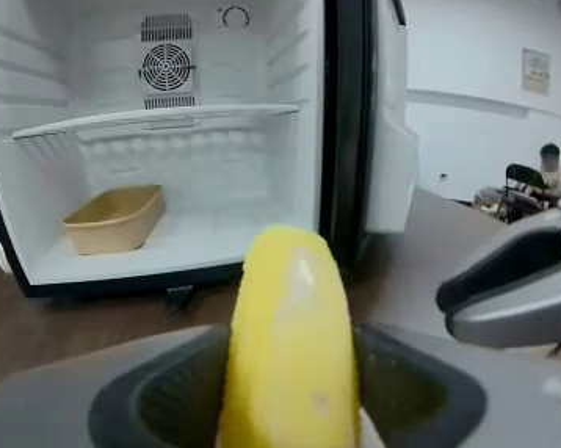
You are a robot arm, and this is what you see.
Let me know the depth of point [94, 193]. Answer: 15.0 inches
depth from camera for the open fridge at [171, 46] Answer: 12.7 inches
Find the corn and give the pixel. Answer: [287, 406]
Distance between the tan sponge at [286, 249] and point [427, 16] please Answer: This photo doesn't show any tan sponge.
